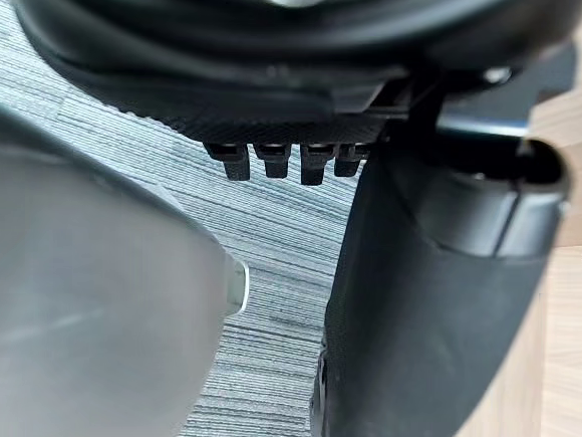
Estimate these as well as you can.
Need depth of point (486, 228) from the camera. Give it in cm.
4.1 centimeters

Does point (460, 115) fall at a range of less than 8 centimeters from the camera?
yes

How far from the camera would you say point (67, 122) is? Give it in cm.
43.1 centimeters

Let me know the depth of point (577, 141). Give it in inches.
13.2 inches

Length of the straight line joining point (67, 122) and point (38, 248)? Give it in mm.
466 millimeters

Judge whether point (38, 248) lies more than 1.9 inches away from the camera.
yes

